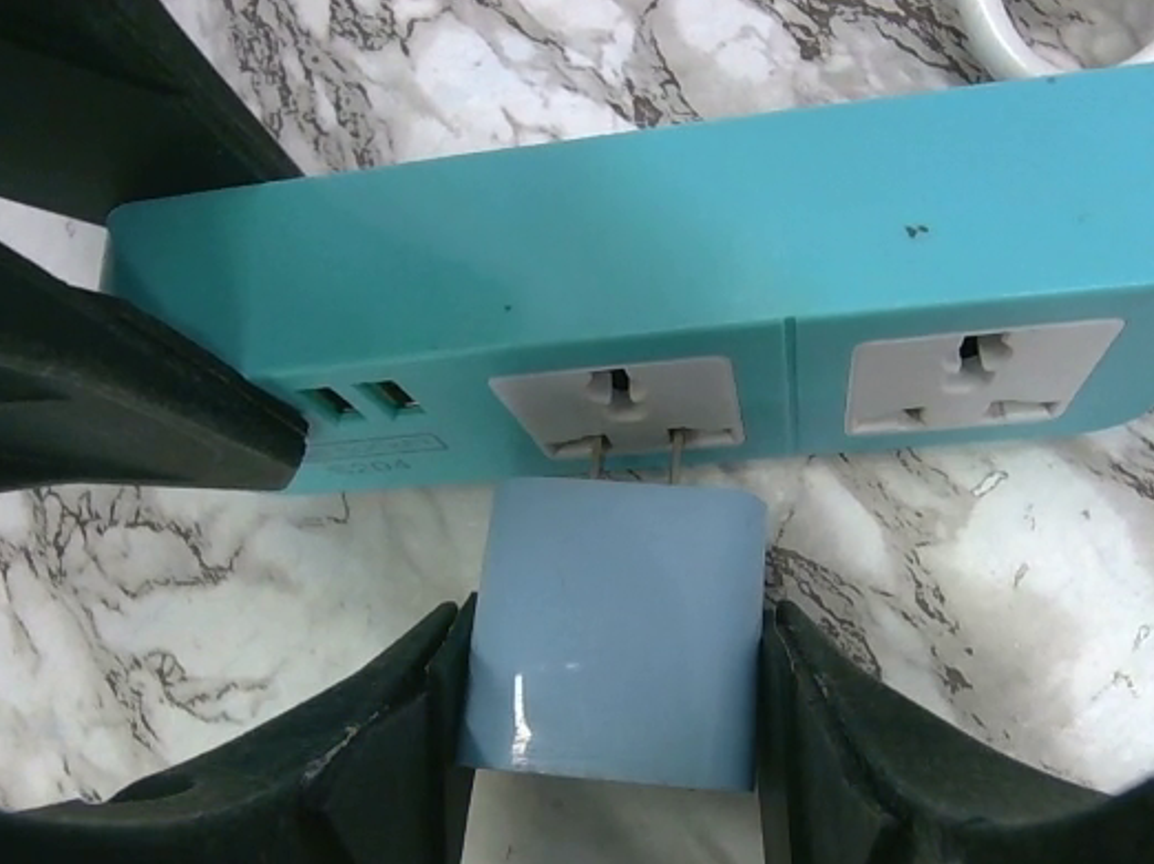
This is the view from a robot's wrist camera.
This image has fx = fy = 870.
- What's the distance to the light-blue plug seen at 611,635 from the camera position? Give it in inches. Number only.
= 4.6
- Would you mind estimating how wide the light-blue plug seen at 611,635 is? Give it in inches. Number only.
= 1.6
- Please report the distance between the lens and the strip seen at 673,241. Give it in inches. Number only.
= 4.3
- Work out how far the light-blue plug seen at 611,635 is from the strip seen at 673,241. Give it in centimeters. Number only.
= 5.2
